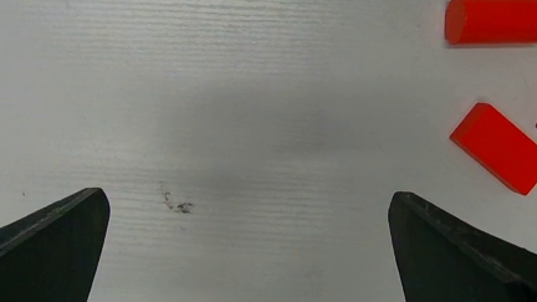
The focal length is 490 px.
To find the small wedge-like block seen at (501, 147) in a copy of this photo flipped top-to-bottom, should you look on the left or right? Right
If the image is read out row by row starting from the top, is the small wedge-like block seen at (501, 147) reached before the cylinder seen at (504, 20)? No
